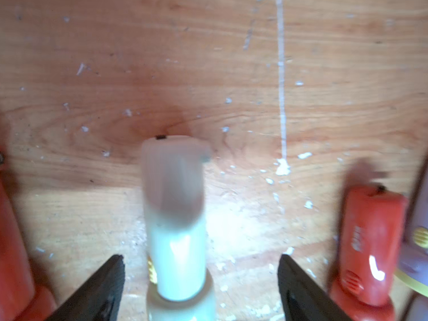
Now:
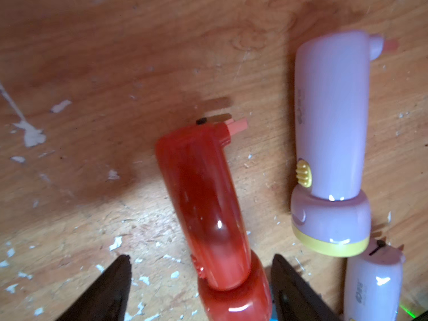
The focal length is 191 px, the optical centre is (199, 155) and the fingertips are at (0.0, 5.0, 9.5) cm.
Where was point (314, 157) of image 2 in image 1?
out of view
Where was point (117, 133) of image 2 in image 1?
[323, 179]
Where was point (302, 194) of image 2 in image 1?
[414, 250]
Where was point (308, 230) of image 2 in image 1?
[421, 278]
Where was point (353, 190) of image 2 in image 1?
out of view
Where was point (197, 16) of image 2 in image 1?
[389, 122]
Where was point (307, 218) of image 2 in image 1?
[421, 268]
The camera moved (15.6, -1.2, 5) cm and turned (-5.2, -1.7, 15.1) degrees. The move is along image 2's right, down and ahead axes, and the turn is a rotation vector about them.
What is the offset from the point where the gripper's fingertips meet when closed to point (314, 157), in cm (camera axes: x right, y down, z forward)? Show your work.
Match in image 1: out of view, so can't triangulate
Depth ≈ 12.0 cm
Right of the camera = (x - centre x) · depth / focal length = (314 - 199) · 12.0 / 191 = 7.2 cm
Down from the camera = (y - centre y) · depth / focal length = (157 - 155) · 12.0 / 191 = 0.1 cm
From the fingertips = (right, down, depth) - fingertips = (7.2, 0.1, 12.0) - (0.0, 5.0, 9.5) = (7.2, -4.9, 2.5) cm
Would closing now pinch that exact spot? no
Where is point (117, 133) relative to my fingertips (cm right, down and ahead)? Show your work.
Match in image 1: (323, 179)
Lens distortion: small
With the camera's turn undone = (323, 179) rotated by (5.2, 1.7, -15.1) degrees = (331, 128)
Parallax in x = 331 - 117 = 214 px
Pixels from centre = 331 - 199 = 132 px
Depth = (focal length · move right - pixels from centre · move ahead) / parallax = (191 · 15.6 - 132 · 5) / 214 = (2979.6 - 660) / 214 = 2319.6 / 214 = 10.8 cm
Right of the camera = (x - centre x) · depth / focal length = (117 - 199) · 10.8 / 191 = -4.6 cm
Down from the camera = (y - centre y) · depth / focal length = (133 - 155) · 10.8 / 191 = -1.2 cm
From the fingertips = (right, down, depth) - fingertips = (-4.6, -1.2, 10.8) - (0.0, 5.0, 9.5) = (-4.6, -6.2, 1.3) cm
Would closing now pinch that exact spot? no
